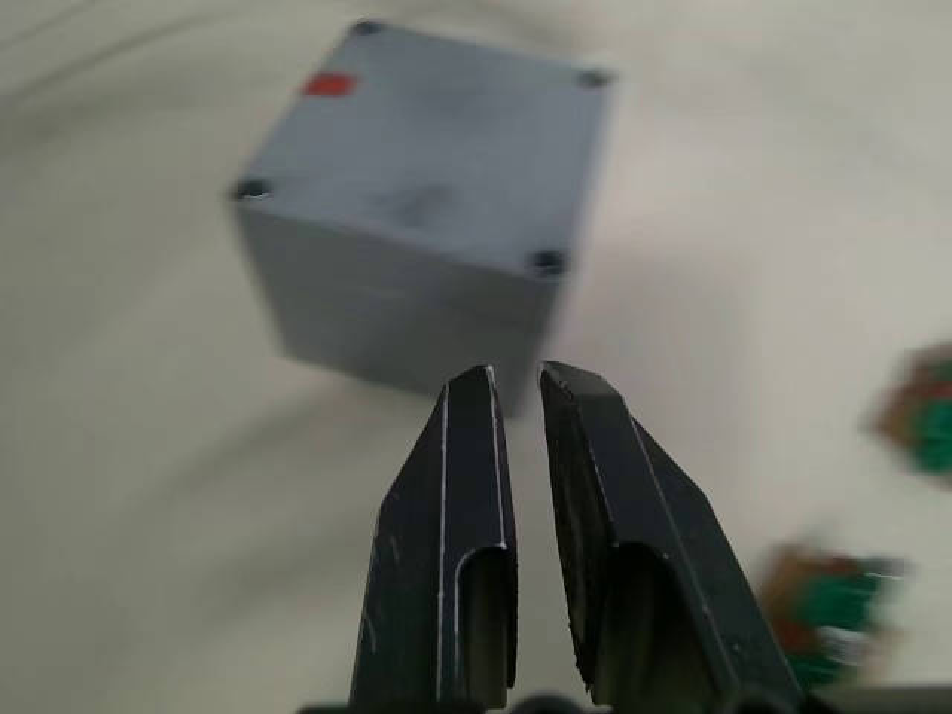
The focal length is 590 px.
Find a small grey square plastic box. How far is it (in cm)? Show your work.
Location: (408, 207)
Edges: (245, 173), (575, 245)
Size in the image = √((575 - 245)² + (245 - 173)²) = 338 px
Physical size ≈ 6.6 cm
Depth = focal length × physical size / size in the image = 590 × 6.6 / 338 = 11.5 cm
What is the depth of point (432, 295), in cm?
11.8
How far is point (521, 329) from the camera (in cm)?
11.9
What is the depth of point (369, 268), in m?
0.117
